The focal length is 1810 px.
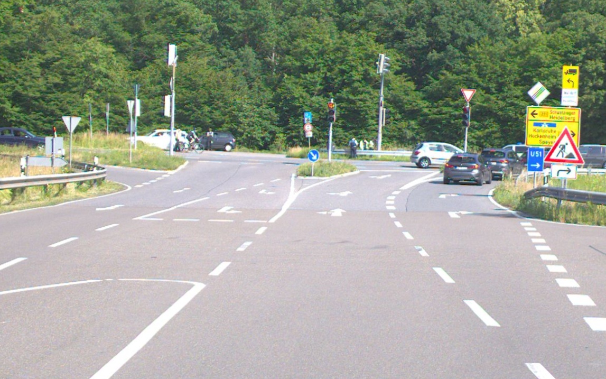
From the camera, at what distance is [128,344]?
14579mm

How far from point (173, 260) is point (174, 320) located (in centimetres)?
935

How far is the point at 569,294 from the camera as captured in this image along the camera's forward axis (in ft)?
70.2

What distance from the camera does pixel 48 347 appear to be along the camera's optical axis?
1439cm

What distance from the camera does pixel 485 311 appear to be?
61.6 ft

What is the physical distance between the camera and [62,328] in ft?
52.4

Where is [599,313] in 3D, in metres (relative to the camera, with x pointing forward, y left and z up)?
(18.89, -3.11, -1.29)

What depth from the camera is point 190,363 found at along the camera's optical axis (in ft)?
44.0

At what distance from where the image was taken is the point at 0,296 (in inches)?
753

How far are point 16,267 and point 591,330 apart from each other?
967 cm

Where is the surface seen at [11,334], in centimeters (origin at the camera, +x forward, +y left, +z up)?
(1527, 244, -121)

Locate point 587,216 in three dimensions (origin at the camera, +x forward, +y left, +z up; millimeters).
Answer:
(45595, -7208, -689)

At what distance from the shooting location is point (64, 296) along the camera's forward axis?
19489 millimetres

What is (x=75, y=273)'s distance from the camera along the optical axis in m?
23.3
